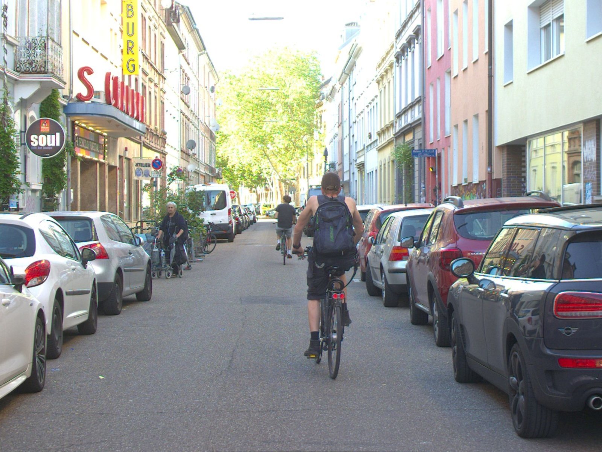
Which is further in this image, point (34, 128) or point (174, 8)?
point (174, 8)

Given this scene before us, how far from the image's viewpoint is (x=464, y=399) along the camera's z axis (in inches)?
401

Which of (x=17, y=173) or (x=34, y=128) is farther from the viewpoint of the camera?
(x=34, y=128)

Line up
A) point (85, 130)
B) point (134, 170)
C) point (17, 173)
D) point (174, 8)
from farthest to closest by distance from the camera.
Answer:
point (174, 8), point (134, 170), point (85, 130), point (17, 173)

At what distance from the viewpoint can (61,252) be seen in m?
13.2

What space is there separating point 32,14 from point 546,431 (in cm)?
2650

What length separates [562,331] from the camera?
7.89 meters

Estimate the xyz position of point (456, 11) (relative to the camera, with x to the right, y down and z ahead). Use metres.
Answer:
(5.08, -6.95, 42.01)

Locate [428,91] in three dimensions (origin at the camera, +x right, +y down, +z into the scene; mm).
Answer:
(5060, -5303, 51138)

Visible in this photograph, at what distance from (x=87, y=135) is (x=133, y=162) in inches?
544

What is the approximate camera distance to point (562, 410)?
7915 mm

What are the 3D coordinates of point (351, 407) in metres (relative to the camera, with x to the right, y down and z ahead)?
(0.38, 1.36, 9.73)

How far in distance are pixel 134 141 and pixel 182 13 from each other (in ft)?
92.8

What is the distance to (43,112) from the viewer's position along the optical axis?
109 feet

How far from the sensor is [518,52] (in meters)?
30.3

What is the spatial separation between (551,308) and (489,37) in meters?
27.8

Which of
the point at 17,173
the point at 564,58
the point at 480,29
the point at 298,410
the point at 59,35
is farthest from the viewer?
the point at 480,29

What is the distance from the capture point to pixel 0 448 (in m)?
8.15

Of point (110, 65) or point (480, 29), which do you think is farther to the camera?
point (110, 65)

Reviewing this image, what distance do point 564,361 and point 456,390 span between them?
3022 mm

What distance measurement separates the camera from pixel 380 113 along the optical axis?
76576 millimetres

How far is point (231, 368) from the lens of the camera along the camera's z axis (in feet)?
38.9

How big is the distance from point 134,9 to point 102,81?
11.5m
